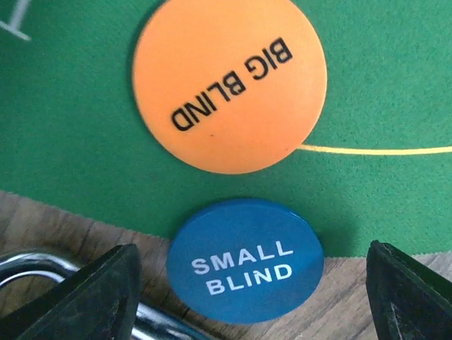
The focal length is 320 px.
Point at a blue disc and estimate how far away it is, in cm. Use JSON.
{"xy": [245, 257], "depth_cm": 9.7}
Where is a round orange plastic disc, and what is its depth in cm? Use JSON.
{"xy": [229, 69], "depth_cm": 7.9}
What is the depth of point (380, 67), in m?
0.086
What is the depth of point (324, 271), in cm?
10.9
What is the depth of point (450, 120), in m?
0.092
